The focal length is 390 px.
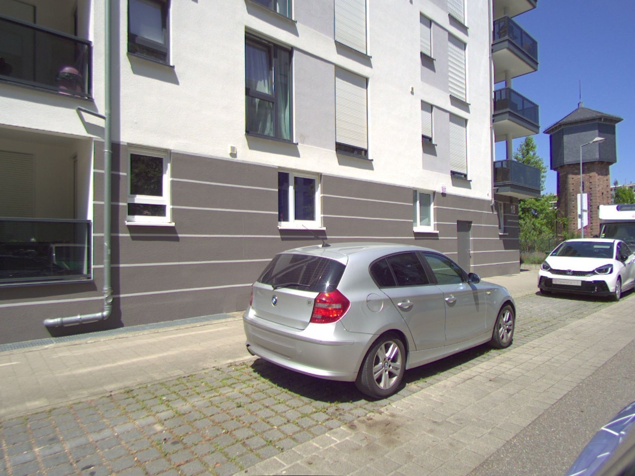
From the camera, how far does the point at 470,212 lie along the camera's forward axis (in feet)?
49.1

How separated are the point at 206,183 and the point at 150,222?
132 cm

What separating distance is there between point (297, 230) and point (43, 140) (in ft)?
17.5

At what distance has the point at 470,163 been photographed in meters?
15.2

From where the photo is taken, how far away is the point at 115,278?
6.41 meters

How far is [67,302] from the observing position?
593 cm

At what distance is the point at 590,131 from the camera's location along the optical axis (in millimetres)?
50386

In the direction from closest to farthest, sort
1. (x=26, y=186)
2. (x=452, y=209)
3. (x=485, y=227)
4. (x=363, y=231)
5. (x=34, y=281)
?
(x=34, y=281)
(x=26, y=186)
(x=363, y=231)
(x=452, y=209)
(x=485, y=227)

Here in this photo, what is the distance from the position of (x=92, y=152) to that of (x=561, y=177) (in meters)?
60.8

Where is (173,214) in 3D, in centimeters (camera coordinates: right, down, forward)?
(-265, -43, 709)

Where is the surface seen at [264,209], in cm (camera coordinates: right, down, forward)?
(-117, -61, 850)

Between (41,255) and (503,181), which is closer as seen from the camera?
(41,255)

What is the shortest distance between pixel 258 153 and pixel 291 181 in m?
1.15

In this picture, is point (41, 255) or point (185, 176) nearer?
point (41, 255)

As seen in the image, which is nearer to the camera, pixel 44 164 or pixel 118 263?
pixel 118 263

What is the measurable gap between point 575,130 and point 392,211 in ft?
169

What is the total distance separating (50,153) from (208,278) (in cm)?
391

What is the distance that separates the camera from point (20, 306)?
5511mm

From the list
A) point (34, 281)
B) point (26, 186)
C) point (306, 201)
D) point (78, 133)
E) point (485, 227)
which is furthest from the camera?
point (485, 227)

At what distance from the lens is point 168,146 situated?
7.08 m

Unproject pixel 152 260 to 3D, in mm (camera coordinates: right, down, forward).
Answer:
(-2919, 377, 6842)

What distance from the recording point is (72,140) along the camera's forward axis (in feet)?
23.6

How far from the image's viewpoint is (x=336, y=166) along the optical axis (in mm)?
10086
